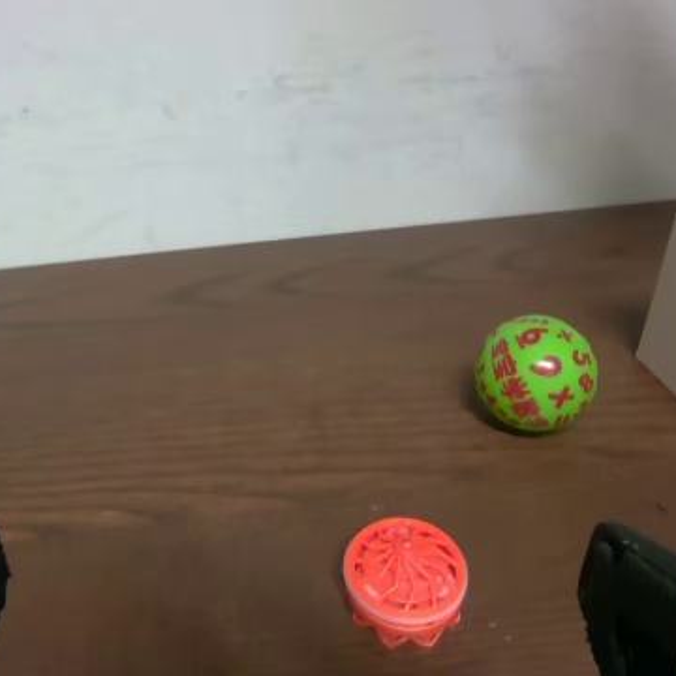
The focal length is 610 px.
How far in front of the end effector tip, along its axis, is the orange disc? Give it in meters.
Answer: About 0.114 m
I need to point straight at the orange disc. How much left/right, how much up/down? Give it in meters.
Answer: Right by 0.053 m; down by 0.129 m
